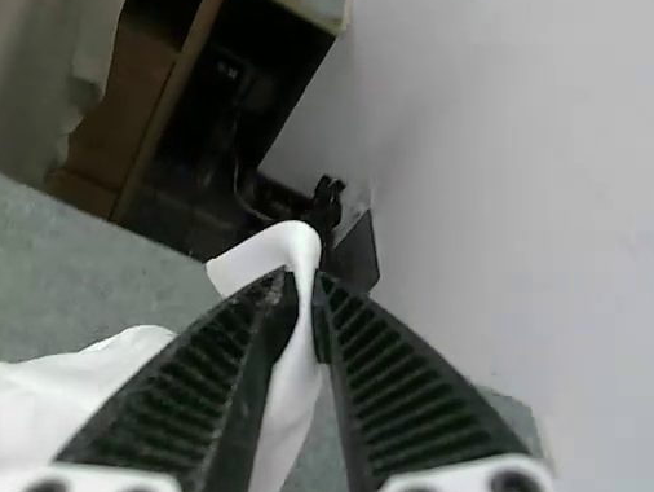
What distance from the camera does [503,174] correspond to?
0.995m

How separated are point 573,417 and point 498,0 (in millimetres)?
822

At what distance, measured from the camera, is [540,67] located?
0.988 metres

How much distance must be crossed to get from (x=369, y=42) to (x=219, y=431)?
5.486ft

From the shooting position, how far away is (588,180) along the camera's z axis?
81.8 centimetres

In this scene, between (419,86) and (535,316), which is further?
(419,86)

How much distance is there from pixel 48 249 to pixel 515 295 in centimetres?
64.7

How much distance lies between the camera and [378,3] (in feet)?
5.412

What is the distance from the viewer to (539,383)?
789mm

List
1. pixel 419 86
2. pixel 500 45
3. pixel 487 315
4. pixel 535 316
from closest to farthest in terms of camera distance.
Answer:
pixel 535 316
pixel 487 315
pixel 500 45
pixel 419 86

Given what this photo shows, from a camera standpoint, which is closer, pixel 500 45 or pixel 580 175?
pixel 580 175

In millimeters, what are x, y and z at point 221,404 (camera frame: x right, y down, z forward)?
(-17, 26, 96)

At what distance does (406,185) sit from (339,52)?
1.558 feet

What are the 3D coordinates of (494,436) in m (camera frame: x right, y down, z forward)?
(0.025, 0.028, 0.088)

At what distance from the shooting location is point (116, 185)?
1.255m

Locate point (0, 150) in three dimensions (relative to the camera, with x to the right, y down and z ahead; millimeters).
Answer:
(-391, -114, 696)

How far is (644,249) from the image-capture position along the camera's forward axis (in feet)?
2.312

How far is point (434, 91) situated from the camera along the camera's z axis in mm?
1288

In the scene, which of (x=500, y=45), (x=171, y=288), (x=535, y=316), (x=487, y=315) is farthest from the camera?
(x=500, y=45)

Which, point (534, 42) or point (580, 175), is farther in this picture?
point (534, 42)

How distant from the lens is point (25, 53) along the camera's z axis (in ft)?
2.080

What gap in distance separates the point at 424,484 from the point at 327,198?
1.549 m

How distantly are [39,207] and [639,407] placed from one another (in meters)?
0.652
